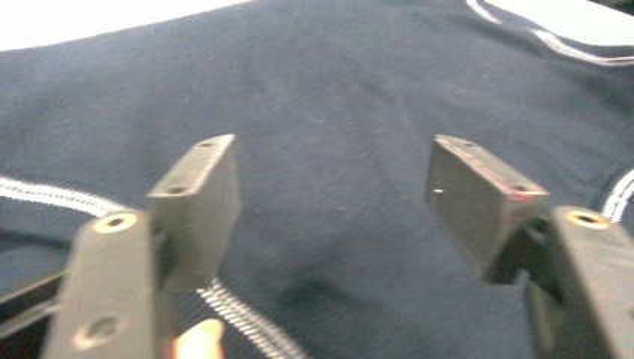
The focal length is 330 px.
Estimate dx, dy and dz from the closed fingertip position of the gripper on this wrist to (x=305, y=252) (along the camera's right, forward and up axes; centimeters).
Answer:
(-1.0, 4.0, -3.8)

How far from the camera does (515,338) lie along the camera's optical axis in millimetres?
129

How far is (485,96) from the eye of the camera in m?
0.240

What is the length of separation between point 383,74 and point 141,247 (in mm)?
223

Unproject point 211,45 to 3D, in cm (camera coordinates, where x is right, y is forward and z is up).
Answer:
(-7.9, 24.3, 10.1)

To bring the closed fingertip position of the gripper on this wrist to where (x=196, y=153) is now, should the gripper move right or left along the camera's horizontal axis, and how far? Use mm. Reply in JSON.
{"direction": "left", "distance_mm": 42}

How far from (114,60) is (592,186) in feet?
1.048

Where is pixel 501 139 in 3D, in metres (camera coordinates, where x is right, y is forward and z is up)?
(0.119, 0.208, 0.026)

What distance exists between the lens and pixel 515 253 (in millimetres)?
79

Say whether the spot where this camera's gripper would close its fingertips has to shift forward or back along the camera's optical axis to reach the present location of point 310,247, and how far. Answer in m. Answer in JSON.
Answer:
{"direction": "forward", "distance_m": 0.042}

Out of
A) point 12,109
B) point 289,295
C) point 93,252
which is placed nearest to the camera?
point 93,252

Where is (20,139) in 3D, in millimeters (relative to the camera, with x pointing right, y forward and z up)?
(-161, 175, 22)

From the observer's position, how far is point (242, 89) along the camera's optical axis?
218 millimetres

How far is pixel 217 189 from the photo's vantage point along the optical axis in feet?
0.305

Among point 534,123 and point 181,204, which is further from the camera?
point 534,123

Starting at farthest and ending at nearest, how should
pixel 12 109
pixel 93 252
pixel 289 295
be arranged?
pixel 12 109, pixel 289 295, pixel 93 252

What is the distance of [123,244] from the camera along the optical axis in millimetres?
66

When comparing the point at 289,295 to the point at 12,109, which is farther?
the point at 12,109

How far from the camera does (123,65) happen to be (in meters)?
0.223

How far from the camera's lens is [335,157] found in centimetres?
18.6

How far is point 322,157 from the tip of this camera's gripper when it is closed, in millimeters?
78

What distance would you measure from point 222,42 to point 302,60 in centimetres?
6.3

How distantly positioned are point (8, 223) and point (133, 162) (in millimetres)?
57

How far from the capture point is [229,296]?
0.128 m

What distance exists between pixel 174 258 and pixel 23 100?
0.637 feet

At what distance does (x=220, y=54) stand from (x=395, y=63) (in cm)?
13.5
